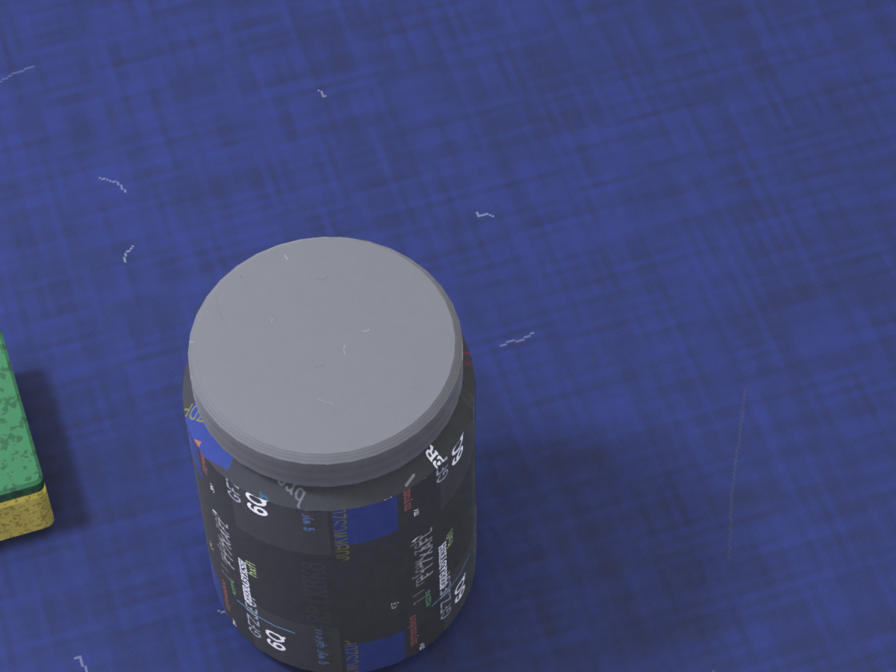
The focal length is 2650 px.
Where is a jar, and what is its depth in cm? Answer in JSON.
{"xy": [334, 452], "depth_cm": 67.5}
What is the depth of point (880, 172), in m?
0.87
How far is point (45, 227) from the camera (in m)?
0.86
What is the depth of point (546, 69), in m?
0.90
